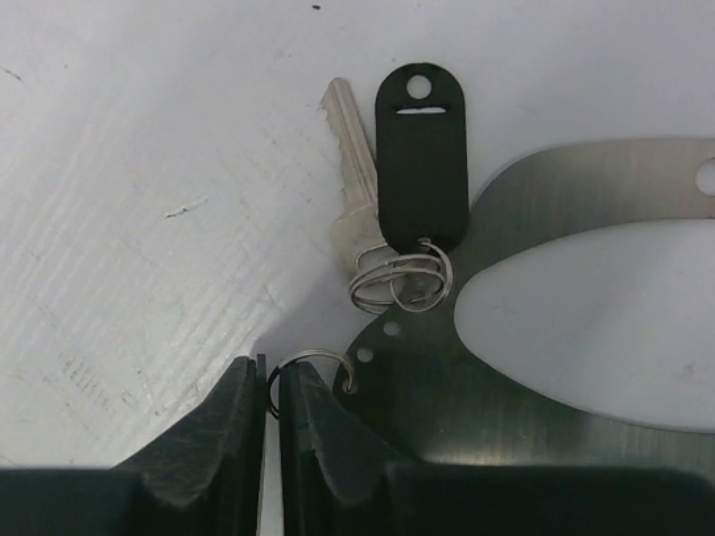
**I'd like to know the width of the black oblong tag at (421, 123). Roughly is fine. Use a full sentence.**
The black oblong tag at (421, 123) has a width of 22 mm.

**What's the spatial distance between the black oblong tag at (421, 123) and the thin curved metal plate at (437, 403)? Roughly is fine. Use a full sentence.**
The distance of the black oblong tag at (421, 123) from the thin curved metal plate at (437, 403) is about 72 mm.

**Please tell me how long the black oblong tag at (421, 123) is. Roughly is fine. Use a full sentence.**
The object referred to as the black oblong tag at (421, 123) is roughly 44 mm long.

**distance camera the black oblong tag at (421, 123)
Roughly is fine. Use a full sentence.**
The black oblong tag at (421, 123) sits 144 mm from the camera.

